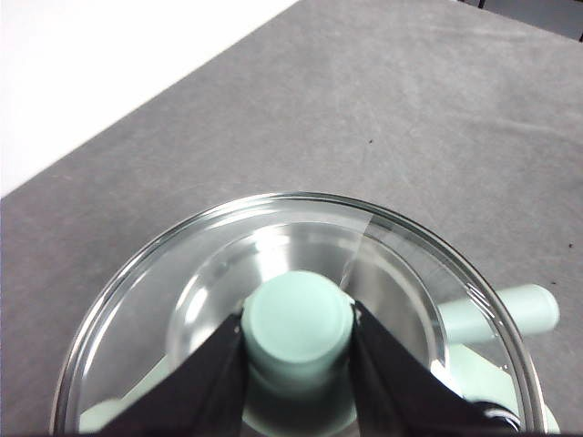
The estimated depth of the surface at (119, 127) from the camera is 21 inches.
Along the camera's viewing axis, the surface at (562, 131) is 21 inches out.
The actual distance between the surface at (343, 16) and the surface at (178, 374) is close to 28 inches.
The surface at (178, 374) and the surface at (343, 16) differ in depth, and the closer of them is the surface at (178, 374).
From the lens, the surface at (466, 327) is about 9 inches away.
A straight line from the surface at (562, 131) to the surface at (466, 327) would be 16 inches long.
